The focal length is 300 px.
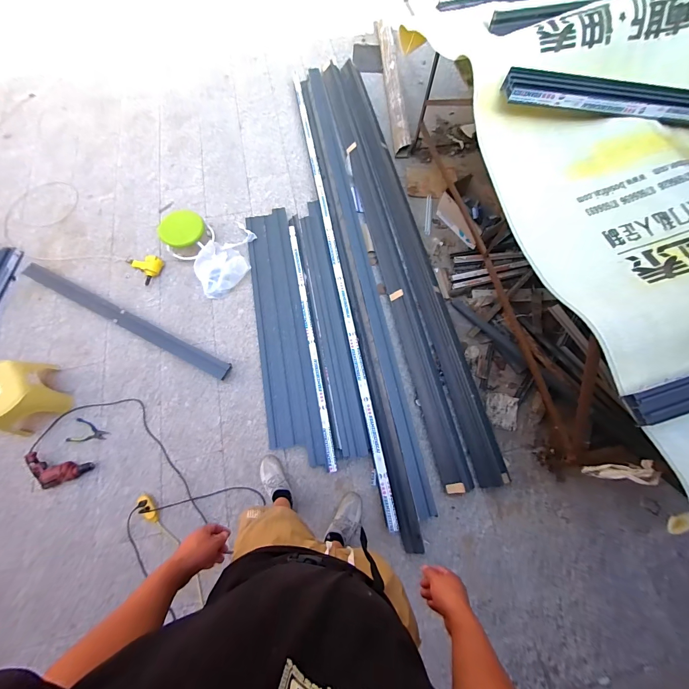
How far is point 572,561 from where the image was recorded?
1420 millimetres

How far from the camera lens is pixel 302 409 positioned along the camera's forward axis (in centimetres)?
152.2

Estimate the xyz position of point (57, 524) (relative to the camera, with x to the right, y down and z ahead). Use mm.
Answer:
(-1333, 838, 1412)

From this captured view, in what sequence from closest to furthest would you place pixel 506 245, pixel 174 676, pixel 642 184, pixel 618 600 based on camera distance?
pixel 174 676, pixel 642 184, pixel 618 600, pixel 506 245

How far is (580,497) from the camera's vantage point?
1.465 meters

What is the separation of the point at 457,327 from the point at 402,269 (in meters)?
0.473

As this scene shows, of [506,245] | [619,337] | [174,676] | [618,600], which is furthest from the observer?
[506,245]

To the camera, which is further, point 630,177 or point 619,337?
point 630,177

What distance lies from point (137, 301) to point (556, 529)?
8.194 feet

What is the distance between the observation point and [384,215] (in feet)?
6.487

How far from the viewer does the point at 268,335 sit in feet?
5.443

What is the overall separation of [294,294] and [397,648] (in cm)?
157.7

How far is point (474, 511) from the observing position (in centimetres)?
146.2

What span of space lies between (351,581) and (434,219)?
82.00 inches

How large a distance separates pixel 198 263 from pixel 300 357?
0.850 meters

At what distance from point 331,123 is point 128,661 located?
2769mm

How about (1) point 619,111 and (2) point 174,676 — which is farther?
(1) point 619,111

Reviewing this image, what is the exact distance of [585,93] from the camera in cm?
113.0

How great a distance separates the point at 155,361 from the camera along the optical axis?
5.411ft

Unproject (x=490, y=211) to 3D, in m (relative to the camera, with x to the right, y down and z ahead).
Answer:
(0.938, -0.851, 1.950)

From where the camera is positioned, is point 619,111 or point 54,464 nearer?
point 619,111

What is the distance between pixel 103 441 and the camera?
1.541 m

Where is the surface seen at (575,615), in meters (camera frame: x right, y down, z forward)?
(1.027, 1.205, 1.351)
